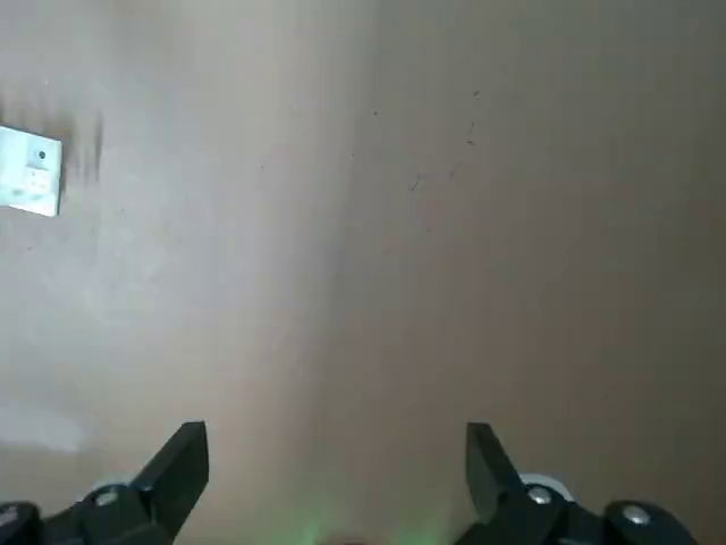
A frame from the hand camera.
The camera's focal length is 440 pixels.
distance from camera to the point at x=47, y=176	0.567 m.
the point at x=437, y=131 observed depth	0.534 m.
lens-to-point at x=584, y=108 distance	0.519 m.
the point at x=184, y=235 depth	0.581 m.
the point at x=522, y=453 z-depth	0.622 m.
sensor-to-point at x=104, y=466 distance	0.666 m.
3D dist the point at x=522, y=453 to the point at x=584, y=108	0.465 m.
